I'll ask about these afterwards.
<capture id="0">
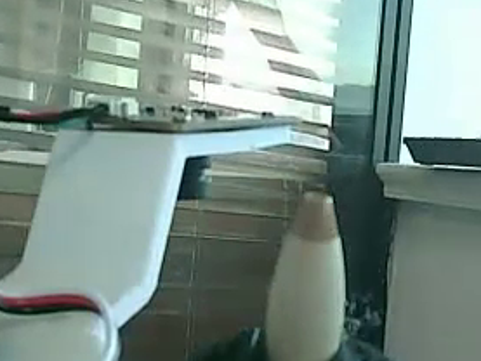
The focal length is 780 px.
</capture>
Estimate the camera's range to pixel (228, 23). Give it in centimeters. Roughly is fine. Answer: Measured from the camera, pixel (228, 23) is 71cm away.
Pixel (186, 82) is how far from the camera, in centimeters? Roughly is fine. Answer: From the look of it, pixel (186, 82) is 69cm from the camera.
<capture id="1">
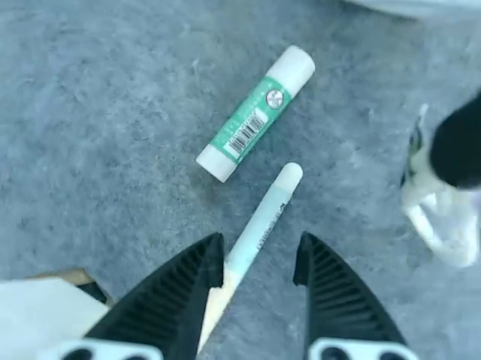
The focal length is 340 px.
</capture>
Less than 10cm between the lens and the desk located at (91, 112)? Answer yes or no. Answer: No
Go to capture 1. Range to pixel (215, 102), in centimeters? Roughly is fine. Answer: Pixel (215, 102) sits 21cm from the camera.
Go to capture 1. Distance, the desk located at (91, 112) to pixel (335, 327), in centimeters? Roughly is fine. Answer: distance from the desk located at (91, 112) to pixel (335, 327) is roughly 20cm
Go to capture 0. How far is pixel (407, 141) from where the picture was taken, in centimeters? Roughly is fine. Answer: Along the camera's viewing axis, pixel (407, 141) is 67cm out.
